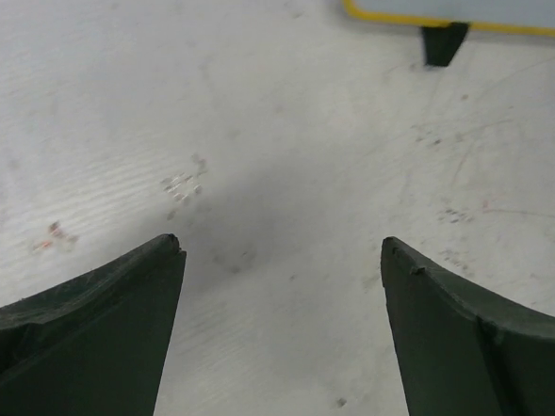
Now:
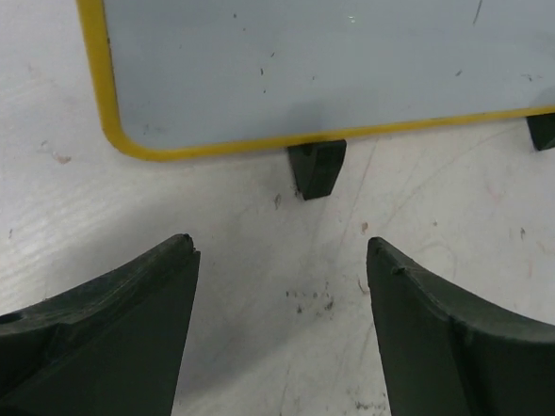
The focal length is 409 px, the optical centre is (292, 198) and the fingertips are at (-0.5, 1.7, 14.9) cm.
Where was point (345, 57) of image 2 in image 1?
out of view
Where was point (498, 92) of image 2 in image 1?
out of view
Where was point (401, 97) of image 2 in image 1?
[509, 1]
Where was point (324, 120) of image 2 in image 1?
[459, 9]
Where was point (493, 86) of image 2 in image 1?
out of view
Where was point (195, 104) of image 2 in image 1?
out of view
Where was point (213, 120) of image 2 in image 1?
out of view
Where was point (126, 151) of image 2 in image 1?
[347, 7]
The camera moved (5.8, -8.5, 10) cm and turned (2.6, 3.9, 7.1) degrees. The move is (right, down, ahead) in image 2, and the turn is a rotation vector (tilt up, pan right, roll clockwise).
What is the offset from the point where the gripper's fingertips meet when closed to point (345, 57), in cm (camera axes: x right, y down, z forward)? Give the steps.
Match in image 1: out of view, so can't triangulate
Depth ≈ 13.6 cm
Right of the camera = (x - centre x) * depth / focal length = (345 - 292) * 13.6 / 409 = 1.8 cm
Down from the camera = (y - centre y) * depth / focal length = (57 - 198) * 13.6 / 409 = -4.7 cm
Offset = (right, down, depth) - fingertips = (1.8, -4.7, 13.6) - (-0.5, 1.7, 14.9) = (2.3, -6.4, -1.3) cm
Is that point where the fingertips would close? no
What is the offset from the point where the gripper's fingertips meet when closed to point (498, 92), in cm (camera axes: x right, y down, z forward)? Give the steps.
Match in image 1: out of view, so can't triangulate
Depth ≈ 18.7 cm
Right of the camera = (x - centre x) * depth / focal length = (498 - 292) * 18.7 / 409 = 9.4 cm
Down from the camera = (y - centre y) * depth / focal length = (92 - 198) * 18.7 / 409 = -4.8 cm
Offset = (right, down, depth) - fingertips = (9.4, -4.8, 18.7) - (-0.5, 1.7, 14.9) = (9.9, -6.5, 3.8) cm
Is that point where the fingertips would close? no
